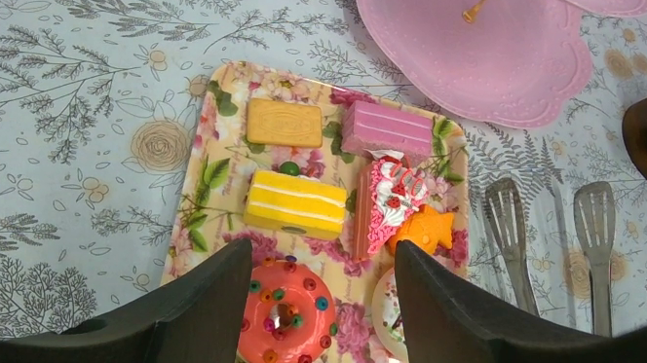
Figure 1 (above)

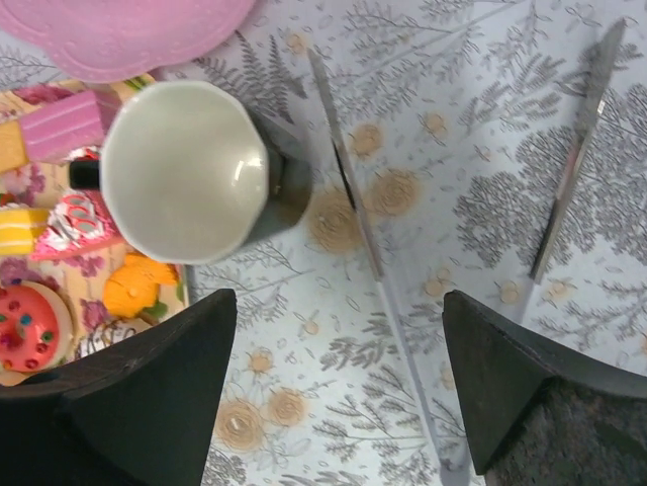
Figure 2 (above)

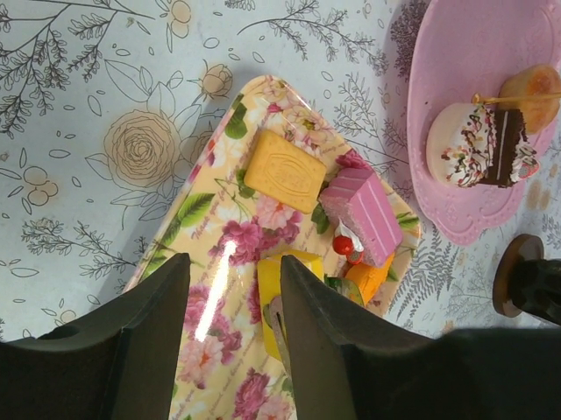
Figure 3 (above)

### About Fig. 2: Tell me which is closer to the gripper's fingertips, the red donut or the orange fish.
The orange fish.

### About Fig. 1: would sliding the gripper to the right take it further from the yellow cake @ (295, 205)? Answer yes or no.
Yes.

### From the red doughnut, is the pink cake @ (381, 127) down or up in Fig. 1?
Up.

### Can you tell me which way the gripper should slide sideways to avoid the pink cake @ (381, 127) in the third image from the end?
Left.

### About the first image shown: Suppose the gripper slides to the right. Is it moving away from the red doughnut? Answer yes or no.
Yes.

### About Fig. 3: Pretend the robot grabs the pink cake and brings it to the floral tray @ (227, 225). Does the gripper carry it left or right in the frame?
Left.

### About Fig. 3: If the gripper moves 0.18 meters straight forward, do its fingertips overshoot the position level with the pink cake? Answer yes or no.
Yes.

